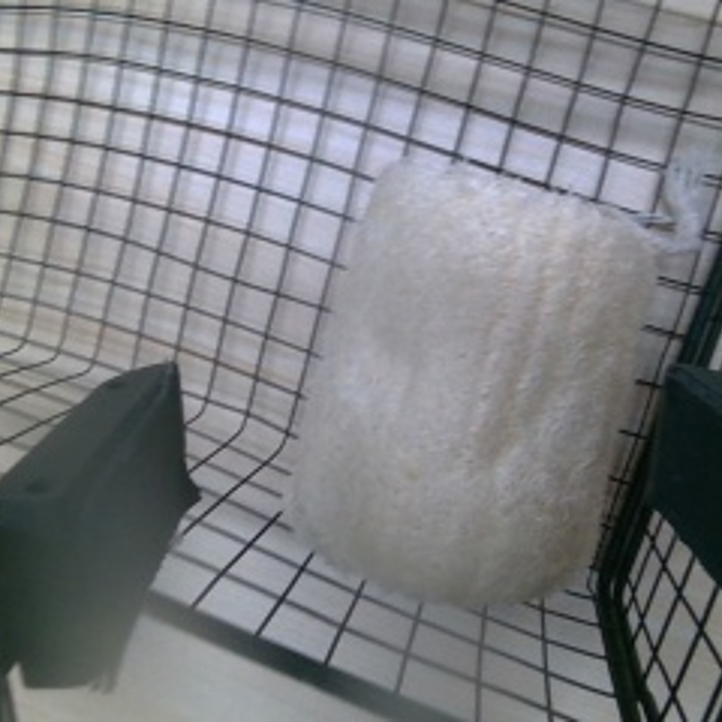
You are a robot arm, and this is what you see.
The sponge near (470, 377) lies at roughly 4.5 inches from the camera.
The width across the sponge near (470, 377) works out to 2.4 inches.
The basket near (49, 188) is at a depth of 8.1 inches.
